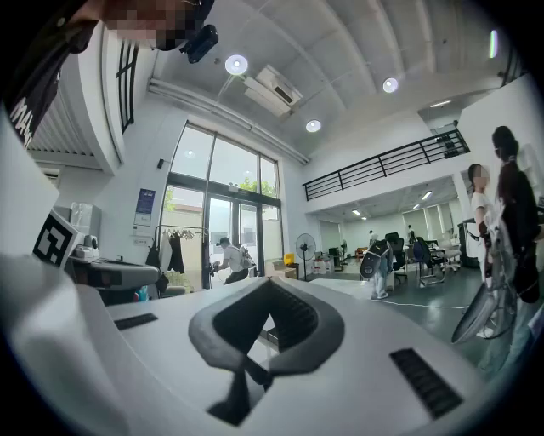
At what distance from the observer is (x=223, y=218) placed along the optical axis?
313.7cm

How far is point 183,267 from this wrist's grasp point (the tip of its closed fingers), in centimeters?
251.1

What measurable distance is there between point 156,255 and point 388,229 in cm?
858.0

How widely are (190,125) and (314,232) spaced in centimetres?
587.2

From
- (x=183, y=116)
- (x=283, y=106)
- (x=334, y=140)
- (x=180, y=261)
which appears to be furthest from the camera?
(x=334, y=140)

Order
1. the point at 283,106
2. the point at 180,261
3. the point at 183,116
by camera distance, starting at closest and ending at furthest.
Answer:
the point at 180,261, the point at 183,116, the point at 283,106

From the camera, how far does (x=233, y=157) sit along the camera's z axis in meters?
3.735

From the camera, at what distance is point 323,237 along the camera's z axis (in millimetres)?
5865

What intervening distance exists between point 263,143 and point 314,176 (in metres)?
2.431

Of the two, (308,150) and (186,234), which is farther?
(308,150)

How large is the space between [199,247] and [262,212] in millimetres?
2140

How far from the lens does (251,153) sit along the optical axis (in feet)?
14.072

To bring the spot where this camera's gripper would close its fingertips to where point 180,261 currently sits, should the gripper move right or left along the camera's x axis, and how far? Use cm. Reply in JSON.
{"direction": "left", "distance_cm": 160.7}

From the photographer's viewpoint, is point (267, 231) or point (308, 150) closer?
point (267, 231)

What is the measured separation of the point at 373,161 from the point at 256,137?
158.16 inches

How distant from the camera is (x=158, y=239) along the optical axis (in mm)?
2018

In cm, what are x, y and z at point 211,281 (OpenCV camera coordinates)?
(-140.9, 149.8, 258.7)

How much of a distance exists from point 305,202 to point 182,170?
14.591 ft

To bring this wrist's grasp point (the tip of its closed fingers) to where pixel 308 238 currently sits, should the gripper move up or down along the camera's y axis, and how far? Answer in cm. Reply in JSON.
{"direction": "down", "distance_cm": 60.1}

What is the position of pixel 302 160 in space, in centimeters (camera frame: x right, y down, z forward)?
(129.1, -243.7, 531.0)

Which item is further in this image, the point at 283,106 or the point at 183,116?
the point at 283,106

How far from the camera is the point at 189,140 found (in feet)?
9.377

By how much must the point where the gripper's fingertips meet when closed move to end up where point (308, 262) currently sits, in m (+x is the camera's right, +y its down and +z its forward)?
(1.247, 1.588, 4.165)

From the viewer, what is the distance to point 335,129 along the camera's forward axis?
4.335m

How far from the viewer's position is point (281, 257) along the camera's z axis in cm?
426.7

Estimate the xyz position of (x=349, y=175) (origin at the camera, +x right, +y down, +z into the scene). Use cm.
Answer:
(268.6, -140.0, 398.3)

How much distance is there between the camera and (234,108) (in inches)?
135.95
